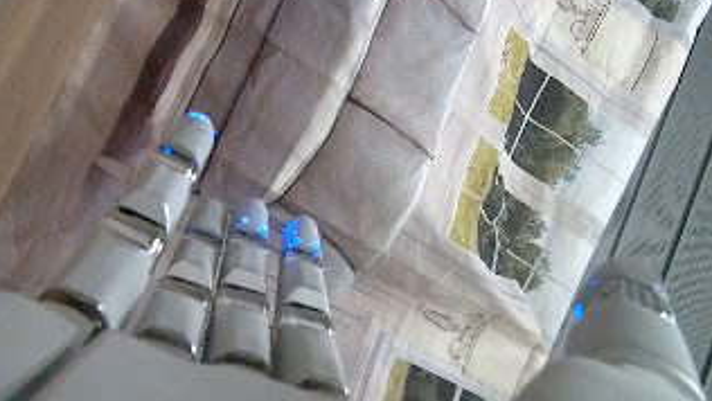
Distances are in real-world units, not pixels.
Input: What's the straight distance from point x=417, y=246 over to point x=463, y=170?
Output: 123 millimetres
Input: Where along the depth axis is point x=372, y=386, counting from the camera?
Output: 727 millimetres
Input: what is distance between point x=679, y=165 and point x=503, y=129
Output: 1282 millimetres
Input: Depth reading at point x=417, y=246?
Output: 699 millimetres
